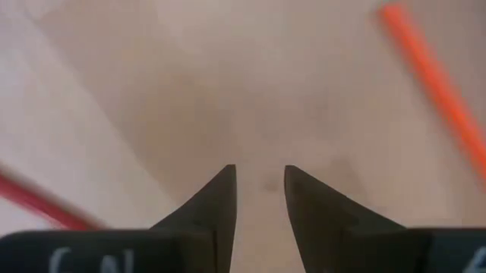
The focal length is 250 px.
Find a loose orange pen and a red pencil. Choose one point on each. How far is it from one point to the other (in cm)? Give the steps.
Loose orange pen: at (433, 72), depth: about 12.6 cm
Red pencil: at (38, 201), depth: about 13.0 cm
Gap in the image plane: about 21.9 cm
Depth gap = 13.0 - 12.6 = 0.4 cm
Straight-line distance = sqrt(gap in the image plane^2 + depth gap^2) = sqrt(21.9^2 + 0.4^2) = 21.9 cm
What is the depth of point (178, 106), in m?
0.123
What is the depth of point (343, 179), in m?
0.140
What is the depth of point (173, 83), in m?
0.120
